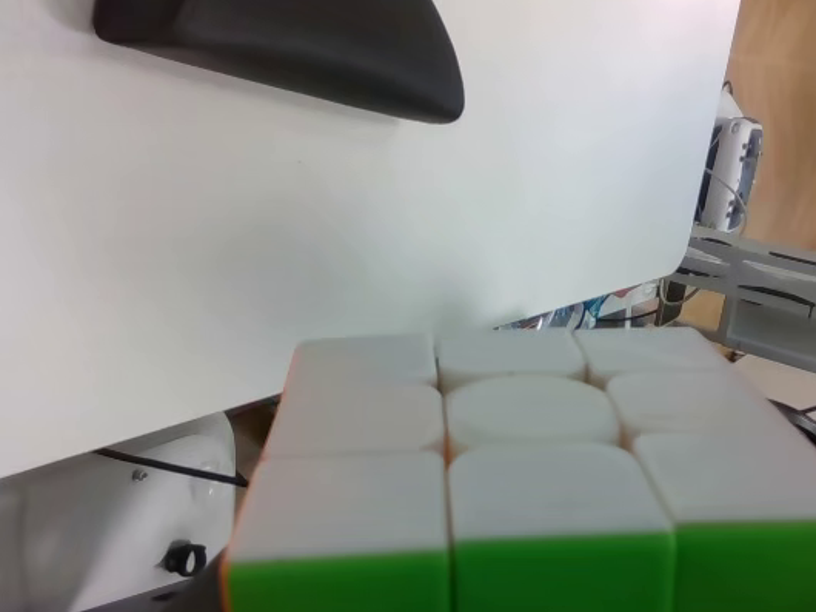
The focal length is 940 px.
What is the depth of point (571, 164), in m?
0.629
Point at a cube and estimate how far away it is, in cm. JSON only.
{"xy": [562, 554], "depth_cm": 7.4}
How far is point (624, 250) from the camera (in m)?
0.742
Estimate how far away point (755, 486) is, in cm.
8.2
